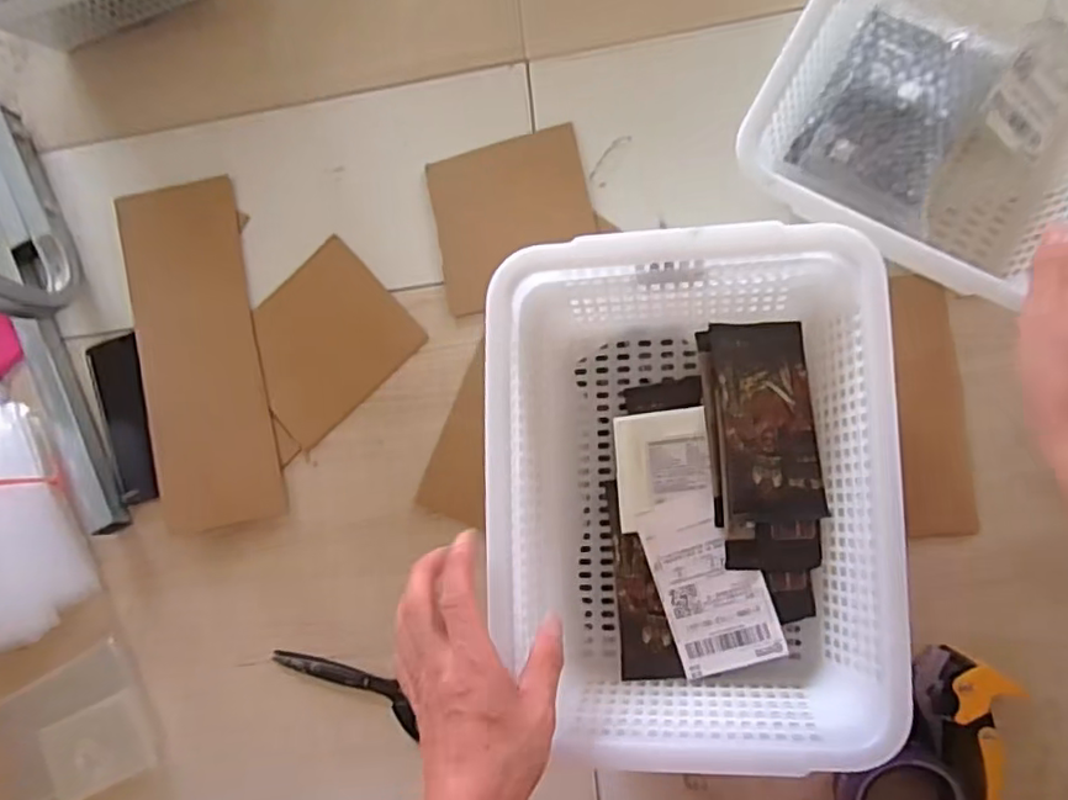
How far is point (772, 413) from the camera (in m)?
0.531
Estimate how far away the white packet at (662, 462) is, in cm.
55.6
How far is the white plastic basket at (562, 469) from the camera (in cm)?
52.0
